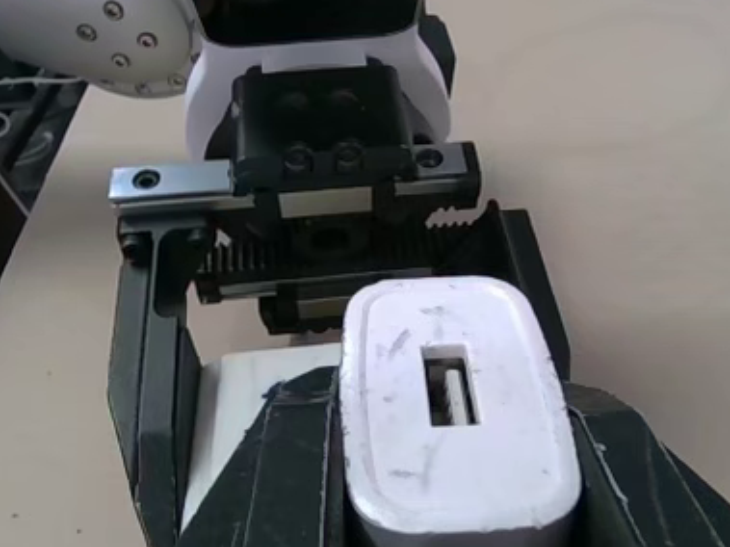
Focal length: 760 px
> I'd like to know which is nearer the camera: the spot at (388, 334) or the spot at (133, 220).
The spot at (388, 334)
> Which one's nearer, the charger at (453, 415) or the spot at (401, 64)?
The charger at (453, 415)
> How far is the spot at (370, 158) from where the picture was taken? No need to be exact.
15 centimeters
